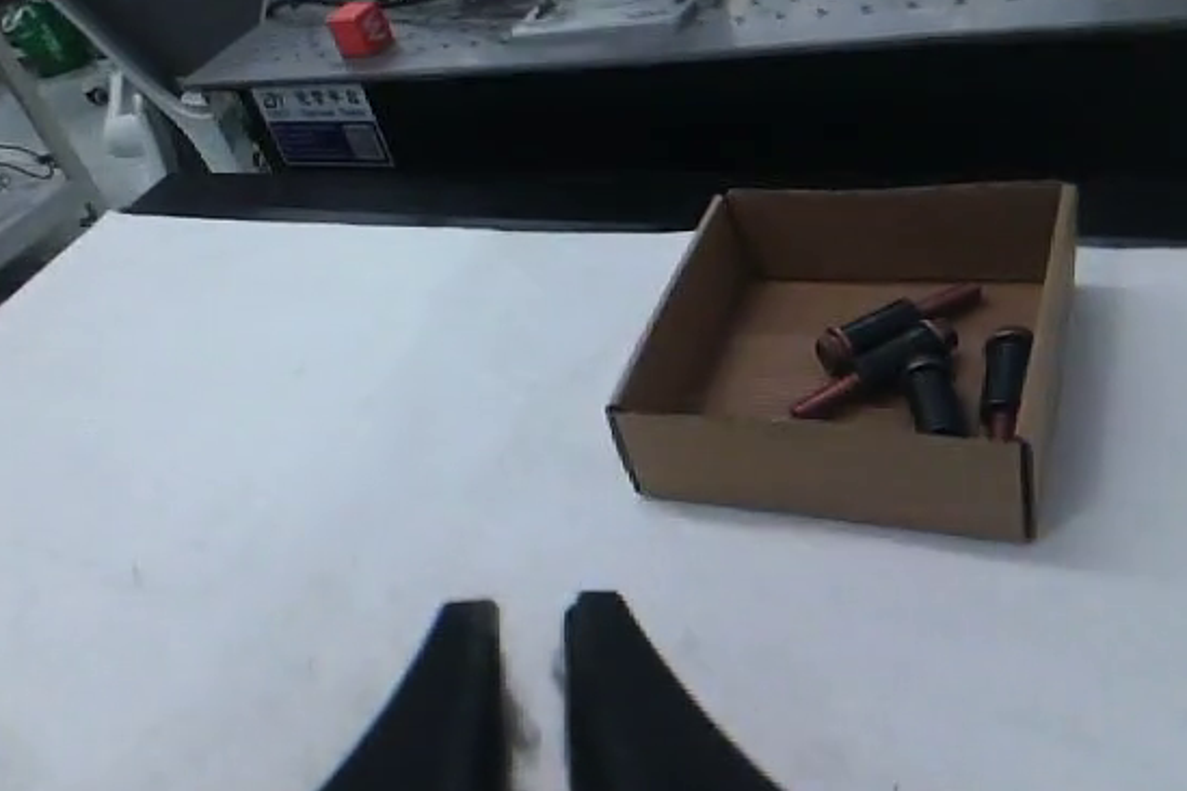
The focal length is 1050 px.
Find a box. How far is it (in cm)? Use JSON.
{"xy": [779, 266], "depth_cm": 50.1}
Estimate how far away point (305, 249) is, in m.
0.68
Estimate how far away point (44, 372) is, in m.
0.66
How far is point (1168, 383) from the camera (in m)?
0.39
